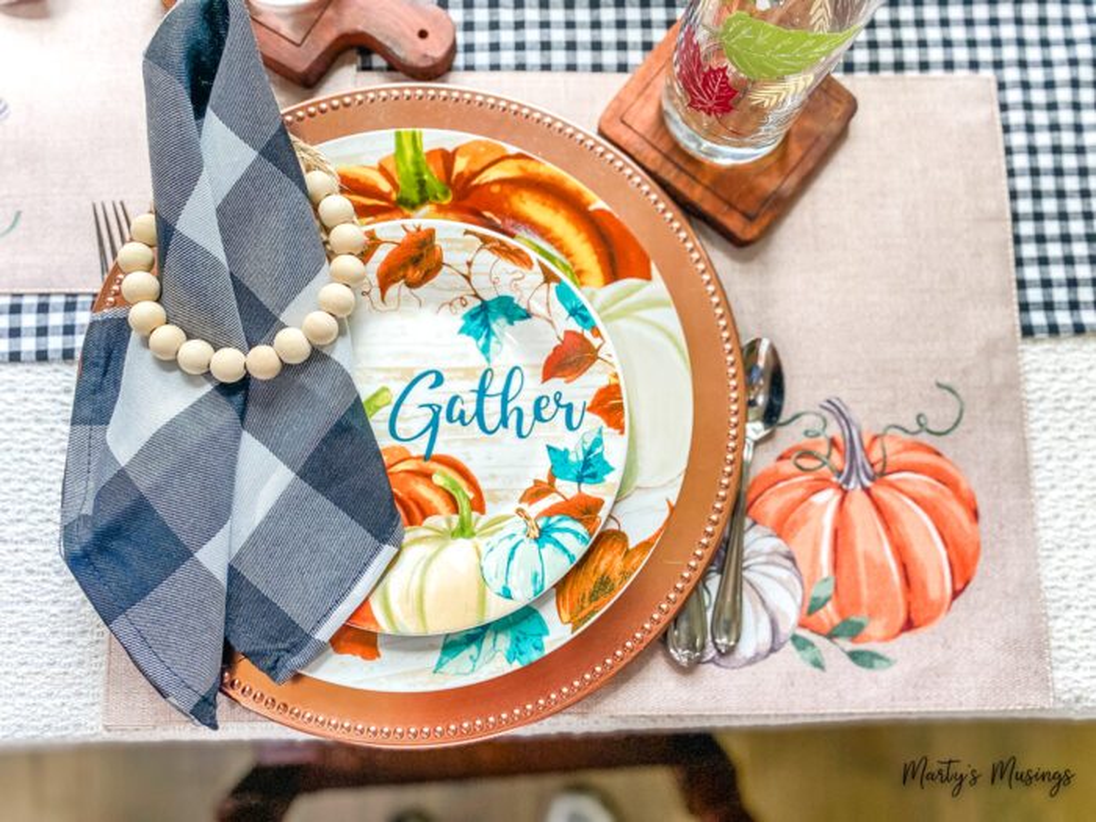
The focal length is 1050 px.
Seen from the camera, the white plate with pumpkin design located at [483, 420] lies at a depth of 20.1 inches.
The distance between the lens and the point at [982, 443] is 22.6 inches.
The scene depth at the point at [620, 461] is 19.6 inches.
